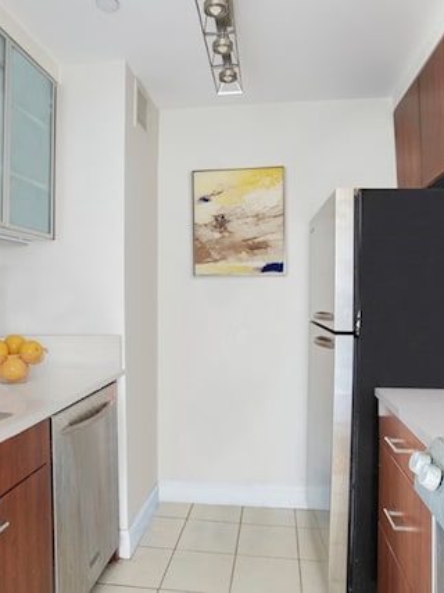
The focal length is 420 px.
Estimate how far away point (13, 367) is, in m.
1.771
